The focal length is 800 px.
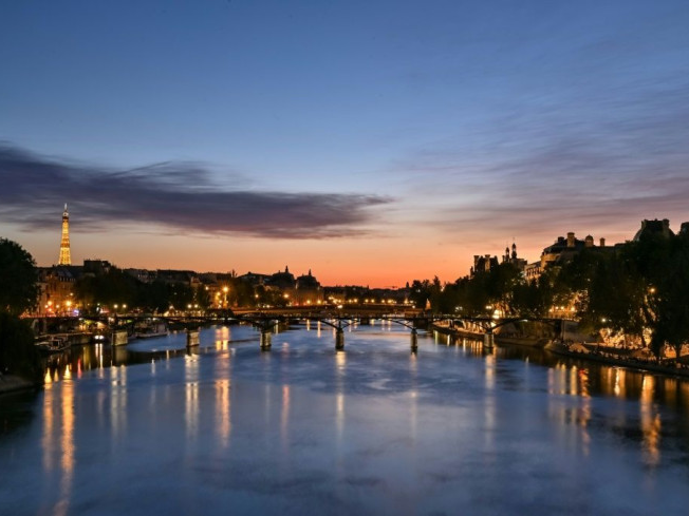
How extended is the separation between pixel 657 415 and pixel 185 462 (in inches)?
1001

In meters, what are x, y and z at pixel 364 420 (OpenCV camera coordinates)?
(1.01, 8.37, 41.09)

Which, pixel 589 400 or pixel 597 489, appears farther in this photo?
pixel 589 400

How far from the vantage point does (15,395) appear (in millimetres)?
48006

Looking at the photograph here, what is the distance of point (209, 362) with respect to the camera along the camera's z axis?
240 feet

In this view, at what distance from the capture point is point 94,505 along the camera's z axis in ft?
82.5

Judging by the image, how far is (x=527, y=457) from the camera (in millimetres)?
32638

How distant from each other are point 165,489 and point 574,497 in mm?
13791

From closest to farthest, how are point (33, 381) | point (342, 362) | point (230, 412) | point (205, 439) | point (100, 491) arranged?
point (100, 491) < point (205, 439) < point (230, 412) < point (33, 381) < point (342, 362)

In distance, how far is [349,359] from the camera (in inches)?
3081

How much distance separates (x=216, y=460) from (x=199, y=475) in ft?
7.68

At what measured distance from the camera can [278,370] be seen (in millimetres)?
65474

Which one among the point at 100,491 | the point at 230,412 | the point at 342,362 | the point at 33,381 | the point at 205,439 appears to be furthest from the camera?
the point at 342,362

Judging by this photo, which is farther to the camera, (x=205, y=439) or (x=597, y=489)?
(x=205, y=439)

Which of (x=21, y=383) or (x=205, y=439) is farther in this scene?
(x=21, y=383)

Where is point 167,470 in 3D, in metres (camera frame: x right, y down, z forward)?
(-6.63, 7.96, 29.98)

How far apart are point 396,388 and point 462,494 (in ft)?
90.3

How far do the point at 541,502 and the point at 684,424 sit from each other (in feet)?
55.7

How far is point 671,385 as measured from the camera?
53512mm

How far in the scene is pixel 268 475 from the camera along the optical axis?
29143mm

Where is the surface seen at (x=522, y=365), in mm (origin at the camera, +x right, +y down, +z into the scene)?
(16199, 9810, 72581)

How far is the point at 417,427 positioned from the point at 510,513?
48.0 ft

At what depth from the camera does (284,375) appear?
204ft
